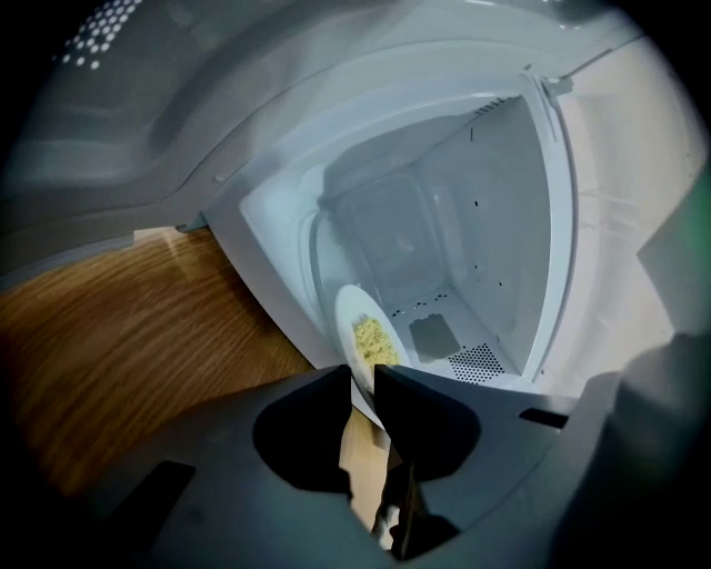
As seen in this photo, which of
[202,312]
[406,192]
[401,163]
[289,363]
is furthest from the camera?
[406,192]

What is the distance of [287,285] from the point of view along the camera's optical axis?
10.0cm

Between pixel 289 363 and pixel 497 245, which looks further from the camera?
pixel 497 245

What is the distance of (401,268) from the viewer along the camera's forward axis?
1.186ft

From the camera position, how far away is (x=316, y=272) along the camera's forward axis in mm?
135

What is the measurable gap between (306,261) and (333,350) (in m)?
0.07

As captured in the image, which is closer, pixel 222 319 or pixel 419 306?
pixel 222 319

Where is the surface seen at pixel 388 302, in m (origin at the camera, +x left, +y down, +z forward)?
(-0.072, 0.044, 0.401)

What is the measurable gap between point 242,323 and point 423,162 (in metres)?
0.32

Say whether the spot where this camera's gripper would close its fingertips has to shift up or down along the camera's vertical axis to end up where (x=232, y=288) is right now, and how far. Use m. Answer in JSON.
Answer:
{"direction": "up", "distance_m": 0.051}

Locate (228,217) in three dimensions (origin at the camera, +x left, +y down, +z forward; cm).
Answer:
(7.4, -3.8, 7.8)

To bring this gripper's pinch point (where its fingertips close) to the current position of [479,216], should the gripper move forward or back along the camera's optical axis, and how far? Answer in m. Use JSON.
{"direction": "forward", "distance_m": 0.076}

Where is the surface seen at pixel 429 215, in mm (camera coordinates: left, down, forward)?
(-138, -135, 298)

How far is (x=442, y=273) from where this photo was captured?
0.36 m

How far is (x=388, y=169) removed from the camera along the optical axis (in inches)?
10.10

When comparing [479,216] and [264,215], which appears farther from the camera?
[479,216]

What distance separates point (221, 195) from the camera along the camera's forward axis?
71 millimetres

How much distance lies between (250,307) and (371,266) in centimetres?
27.5

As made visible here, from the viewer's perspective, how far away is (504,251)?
16.3 cm

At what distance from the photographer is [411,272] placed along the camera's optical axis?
1.192ft

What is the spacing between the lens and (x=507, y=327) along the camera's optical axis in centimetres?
18.1

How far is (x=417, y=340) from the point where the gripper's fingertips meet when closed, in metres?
0.21

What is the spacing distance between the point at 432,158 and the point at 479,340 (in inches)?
11.30

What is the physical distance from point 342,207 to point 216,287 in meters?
0.27

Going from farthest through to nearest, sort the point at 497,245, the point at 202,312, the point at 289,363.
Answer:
1. the point at 497,245
2. the point at 289,363
3. the point at 202,312

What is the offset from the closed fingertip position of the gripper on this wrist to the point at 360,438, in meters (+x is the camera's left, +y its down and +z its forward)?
(0.005, 0.150, 0.067)

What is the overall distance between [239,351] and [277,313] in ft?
0.12
